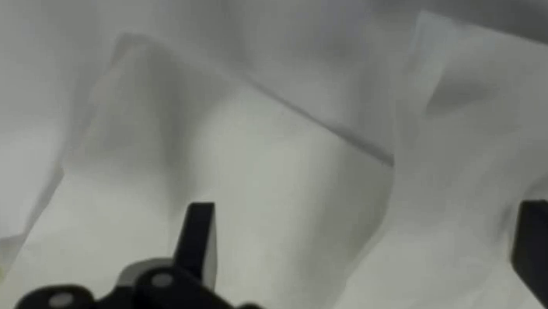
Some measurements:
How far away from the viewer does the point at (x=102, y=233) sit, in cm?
19.4
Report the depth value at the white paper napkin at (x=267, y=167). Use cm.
18.7
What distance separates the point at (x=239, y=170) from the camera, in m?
0.187
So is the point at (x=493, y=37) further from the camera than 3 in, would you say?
yes
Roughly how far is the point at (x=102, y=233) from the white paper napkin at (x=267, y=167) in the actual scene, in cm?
6.1
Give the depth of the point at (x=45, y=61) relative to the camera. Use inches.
7.0
